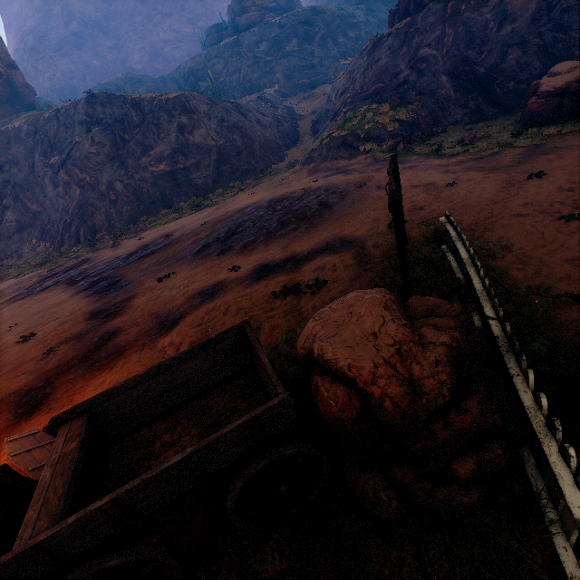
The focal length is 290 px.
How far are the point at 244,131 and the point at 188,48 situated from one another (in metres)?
61.5

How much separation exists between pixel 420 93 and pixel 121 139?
92.5 ft

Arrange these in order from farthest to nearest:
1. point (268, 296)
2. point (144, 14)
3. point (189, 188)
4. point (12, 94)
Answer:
1. point (144, 14)
2. point (12, 94)
3. point (189, 188)
4. point (268, 296)

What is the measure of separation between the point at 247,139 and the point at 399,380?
33.2 metres

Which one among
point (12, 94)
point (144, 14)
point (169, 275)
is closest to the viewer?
point (169, 275)

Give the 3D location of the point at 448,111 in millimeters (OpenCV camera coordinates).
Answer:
(10719, -12132, 19656)

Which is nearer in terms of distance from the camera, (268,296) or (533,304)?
(533,304)

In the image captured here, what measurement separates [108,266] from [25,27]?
11002cm

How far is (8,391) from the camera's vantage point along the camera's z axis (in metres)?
8.00

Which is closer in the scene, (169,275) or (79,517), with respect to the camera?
(79,517)

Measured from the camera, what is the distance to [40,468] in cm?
463

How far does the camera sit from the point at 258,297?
785 centimetres

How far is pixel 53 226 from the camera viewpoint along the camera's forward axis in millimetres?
29938

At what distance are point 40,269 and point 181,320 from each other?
22.4 metres

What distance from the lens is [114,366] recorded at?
24.2 feet

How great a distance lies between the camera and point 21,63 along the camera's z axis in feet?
236

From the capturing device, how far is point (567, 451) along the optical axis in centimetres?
226

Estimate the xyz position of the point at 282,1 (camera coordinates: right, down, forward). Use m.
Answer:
(-1.64, -61.58, 61.88)

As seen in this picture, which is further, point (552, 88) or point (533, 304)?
point (552, 88)

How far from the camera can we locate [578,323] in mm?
4332

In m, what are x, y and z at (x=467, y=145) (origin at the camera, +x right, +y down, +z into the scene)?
(9.08, -7.41, 14.87)

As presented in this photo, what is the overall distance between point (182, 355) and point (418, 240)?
679 cm

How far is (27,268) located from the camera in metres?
25.1
